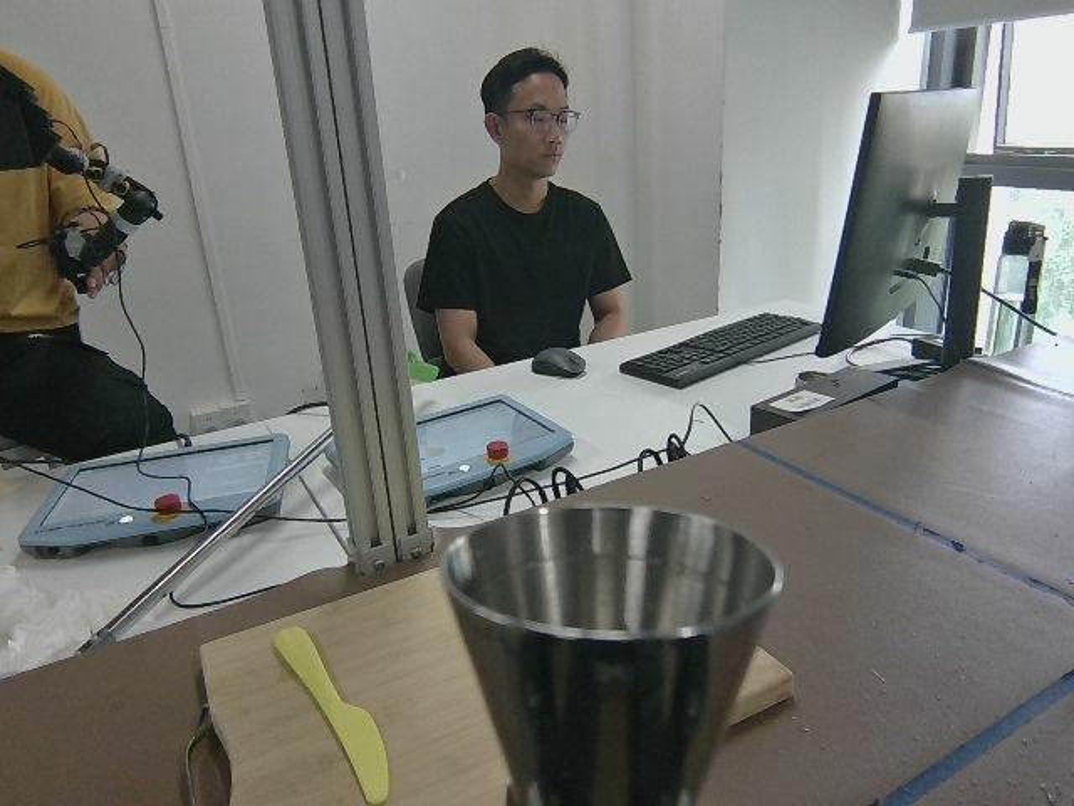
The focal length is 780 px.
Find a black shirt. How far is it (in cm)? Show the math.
Position in the image: (524, 269)
Edges: (444, 208), (582, 310)
Span in the image = √((582 - 444)² + (310 - 208)²) = 172 px
Physical span ≈ 40.5 cm
Distance = focal length · physical span / span in the image = 780 · 40.5 / 172 = 183.7 cm
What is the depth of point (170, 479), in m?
1.024
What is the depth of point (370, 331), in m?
0.586
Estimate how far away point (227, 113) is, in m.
2.218
